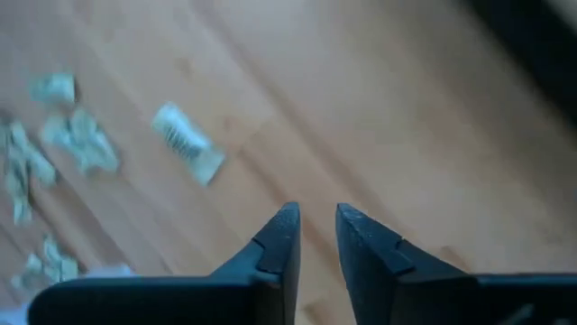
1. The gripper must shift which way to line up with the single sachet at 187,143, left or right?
From what I can see, left.
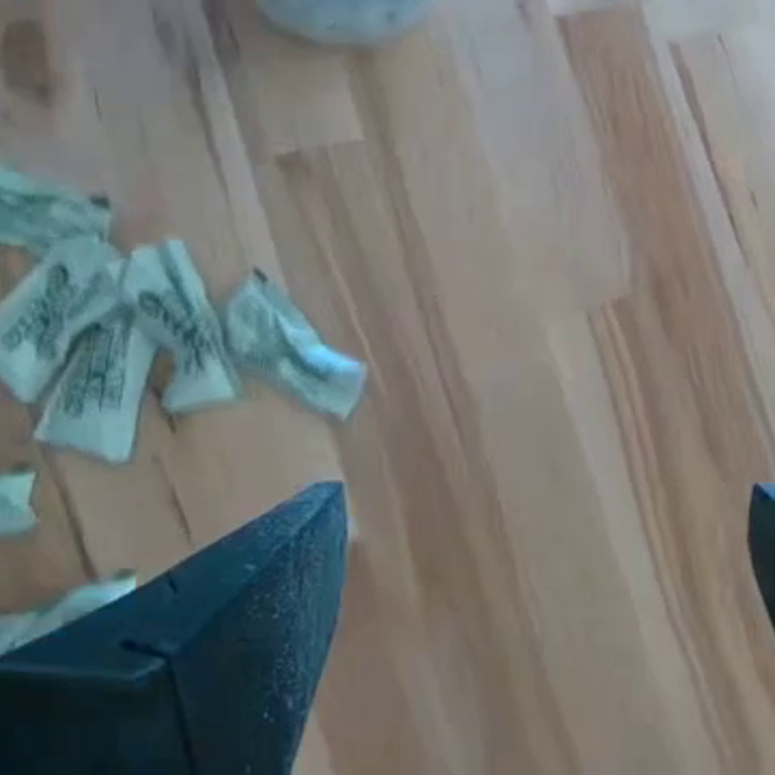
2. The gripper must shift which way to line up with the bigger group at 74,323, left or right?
From what I can see, left.
